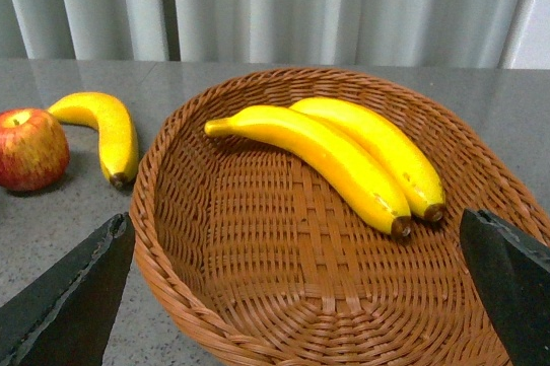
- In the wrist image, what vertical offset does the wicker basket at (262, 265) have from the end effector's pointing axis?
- Jog 14.5 centimeters down.
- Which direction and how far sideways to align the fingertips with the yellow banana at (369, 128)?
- Probably 9.6 centimeters right.
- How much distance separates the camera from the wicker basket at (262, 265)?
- Approximately 27.1 centimeters.
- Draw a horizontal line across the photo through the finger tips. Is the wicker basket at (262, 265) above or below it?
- In the photo, the wicker basket at (262, 265) is below the finger tips.
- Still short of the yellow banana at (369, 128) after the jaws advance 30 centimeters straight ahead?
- No
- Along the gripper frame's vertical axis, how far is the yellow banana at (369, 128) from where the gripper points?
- It's 10.9 centimeters down in the gripper's frame.
